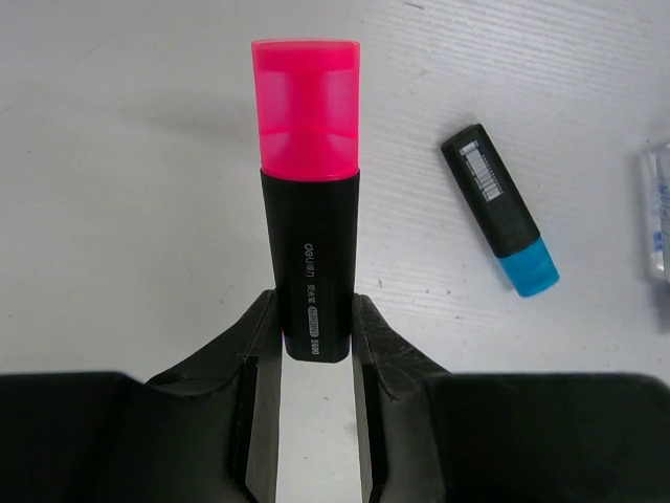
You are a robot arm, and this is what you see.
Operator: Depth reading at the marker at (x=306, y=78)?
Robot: around 9.4 cm
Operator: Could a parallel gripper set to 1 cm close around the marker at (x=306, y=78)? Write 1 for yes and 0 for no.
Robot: 0
